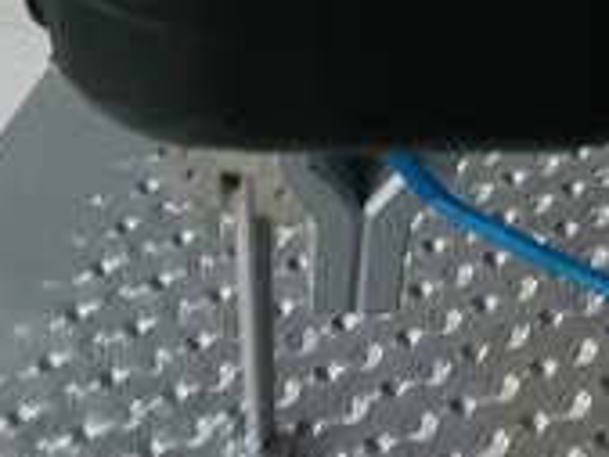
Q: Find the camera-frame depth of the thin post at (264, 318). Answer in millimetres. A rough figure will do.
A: About 259 millimeters from the camera.
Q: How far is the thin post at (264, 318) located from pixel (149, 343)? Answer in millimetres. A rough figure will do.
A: It's about 81 millimeters.
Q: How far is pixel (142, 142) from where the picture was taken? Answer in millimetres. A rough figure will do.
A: Estimated at 395 millimeters.
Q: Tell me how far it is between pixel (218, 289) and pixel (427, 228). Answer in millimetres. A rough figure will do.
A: approx 73 millimeters
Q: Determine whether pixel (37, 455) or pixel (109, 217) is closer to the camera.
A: Pixel (37, 455) is nearer.
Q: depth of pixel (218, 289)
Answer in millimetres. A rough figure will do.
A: Its depth is about 347 millimeters.
